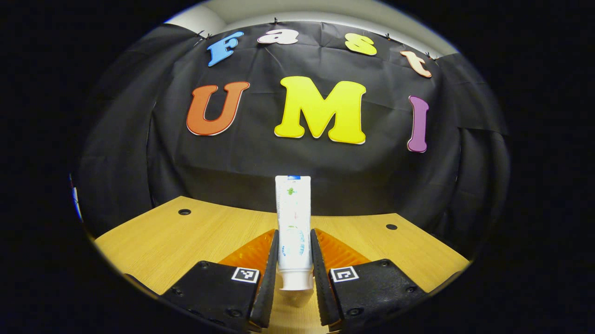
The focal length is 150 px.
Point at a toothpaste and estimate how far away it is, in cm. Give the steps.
Location: (293, 218)
Opposite edges: (278, 233), (310, 232)
Size in the image = sqrt((310 - 278)^2 + (233 - 232)^2) = 32 px
Physical size: about 2.8 cm
Distance = focal length * physical size / size in the image = 150 * 2.8 / 32 = 13.1 cm
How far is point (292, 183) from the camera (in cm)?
13.7
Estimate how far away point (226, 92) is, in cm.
49.2
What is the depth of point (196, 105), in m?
0.487
